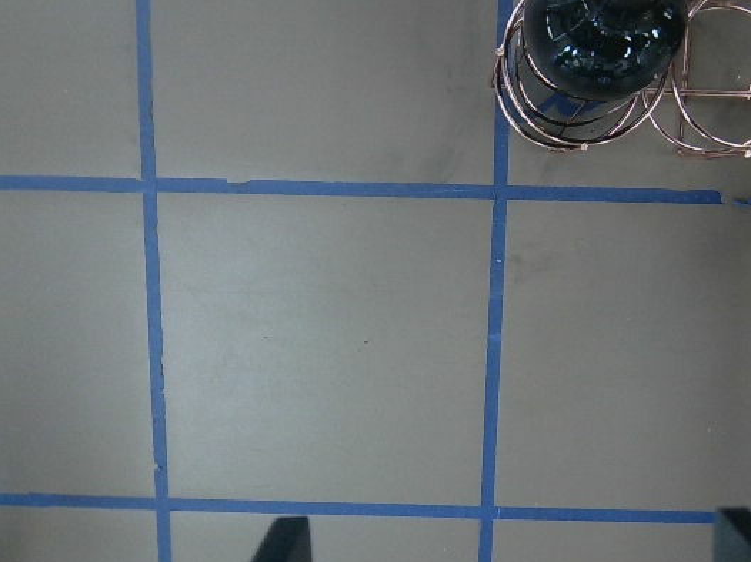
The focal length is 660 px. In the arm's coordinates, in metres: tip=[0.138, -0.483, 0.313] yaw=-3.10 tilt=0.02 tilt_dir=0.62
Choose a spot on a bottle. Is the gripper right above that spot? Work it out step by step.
Bottle: at (606, 6)
Where the gripper would land: (483, 320)
Gap right in the image ≈ 0.044 m
Gap up in the image ≈ 0.155 m
Image right, in the arm's axes = (cos(yaw), sin(yaw)) = (cos(-3.10), sin(-3.10)) = (-0.999, -0.042)
Image up, in the arm's axes = (-sin(yaw), cos(yaw)) = (0.042, -0.999)
Move = gap right × image right + gap up × image up = 0.044 × (-0.999, -0.042) + 0.155 × (0.042, -0.999) = (-0.037, -0.157) m
New position = tip + move = (0.138, -0.483) + (-0.037, -0.157) = (0.101, -0.640) m
Distance to move = √((-0.037)² + (-0.157)²) = 0.161 m
Lined up (within 0.02 m)? 0.161 ≥ 0.02, so no
